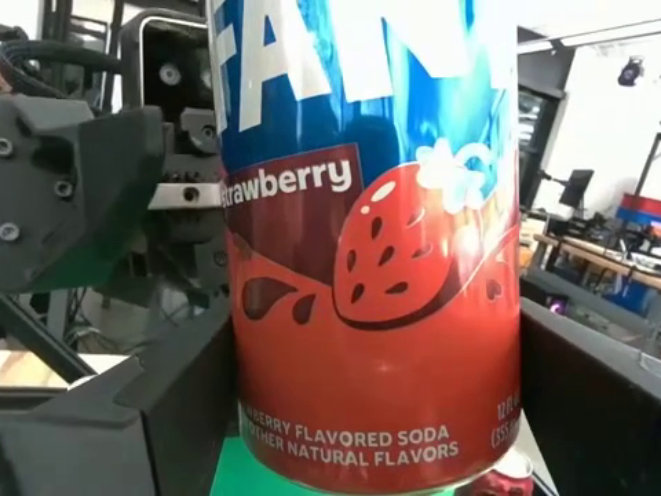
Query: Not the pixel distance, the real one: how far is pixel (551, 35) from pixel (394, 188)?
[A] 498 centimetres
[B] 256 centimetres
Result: [A] 498 centimetres
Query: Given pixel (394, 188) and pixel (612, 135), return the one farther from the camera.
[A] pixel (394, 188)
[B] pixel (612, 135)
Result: [B] pixel (612, 135)
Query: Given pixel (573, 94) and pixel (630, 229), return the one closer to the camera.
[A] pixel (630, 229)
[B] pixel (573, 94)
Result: [A] pixel (630, 229)
